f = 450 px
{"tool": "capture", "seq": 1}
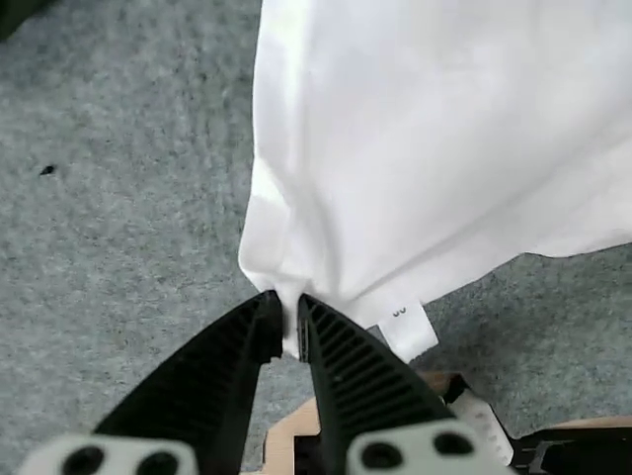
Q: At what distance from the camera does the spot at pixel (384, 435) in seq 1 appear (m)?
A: 0.074
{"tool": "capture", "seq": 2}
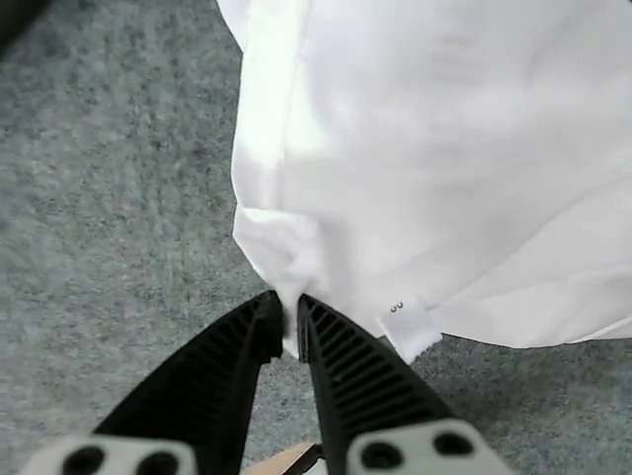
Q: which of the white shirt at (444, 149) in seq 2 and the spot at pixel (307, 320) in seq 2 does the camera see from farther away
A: white shirt at (444, 149) in seq 2
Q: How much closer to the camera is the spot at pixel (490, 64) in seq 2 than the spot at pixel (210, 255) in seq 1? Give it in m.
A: 0.062
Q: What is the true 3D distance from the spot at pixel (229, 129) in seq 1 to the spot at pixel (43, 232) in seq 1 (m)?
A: 0.104
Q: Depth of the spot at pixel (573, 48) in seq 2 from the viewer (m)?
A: 0.157
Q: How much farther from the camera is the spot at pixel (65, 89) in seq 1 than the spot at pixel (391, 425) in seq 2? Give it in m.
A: 0.104
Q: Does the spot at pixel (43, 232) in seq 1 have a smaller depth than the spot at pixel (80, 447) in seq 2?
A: No.
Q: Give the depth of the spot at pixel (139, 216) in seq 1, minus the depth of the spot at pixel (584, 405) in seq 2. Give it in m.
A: -0.033
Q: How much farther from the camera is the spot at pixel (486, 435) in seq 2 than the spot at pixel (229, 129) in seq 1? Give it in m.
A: 0.060
